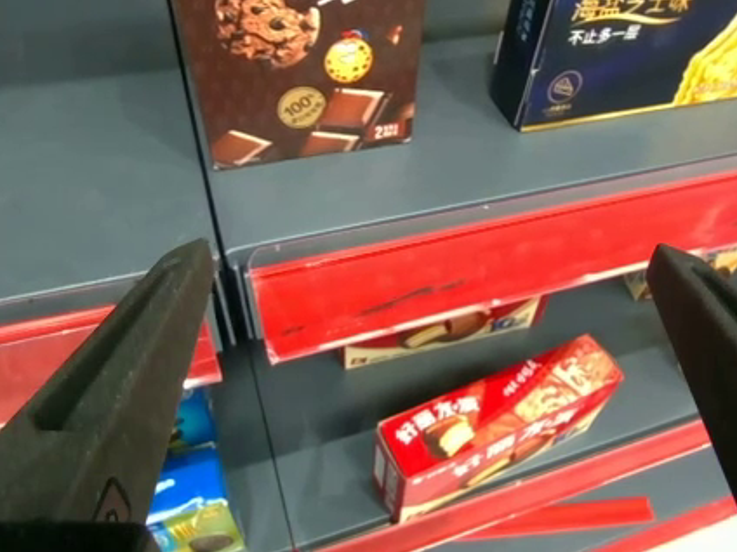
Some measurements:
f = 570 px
### What is the distance between the surface at (671, 78) and the surface at (219, 61), measured point to point? I need it in cm. A rough figure will do. Tell me briefly.
approx 19 centimeters

### What distance is the surface at (226, 134) from the camera at? I need it in cm. A rough figure will do. Tell me briefly.
Roughly 21 centimeters from the viewpoint.

### what is distance of the surface at (219, 61) to the camera
I need it in cm. A rough figure will do. Tell me briefly.
About 19 centimeters.

### How far is the surface at (671, 78) from me, looking through this camera? I need it in cm. A rough figure will do. Tell me briefly.
Depth: 24 centimeters.

### Hey, which is nearer the camera, the surface at (492, 77) or the surface at (258, 98)? Tell me briefly.
The closer one is the surface at (258, 98).

### How far does the surface at (492, 77) sit from the surface at (258, 98)? I need it in cm. A rough figure will do. Tell me briefly.
Around 11 centimeters, point to point.

### Guess how far the surface at (544, 42) is from the lens. I need it in cm. A rough figure will do. Tell me briefly.
I'd say 21 centimeters.

### Find the depth of the surface at (663, 174). I need it in cm. A rough figure will do. Tell me briefly.
The camera is 23 centimeters from the surface at (663, 174).

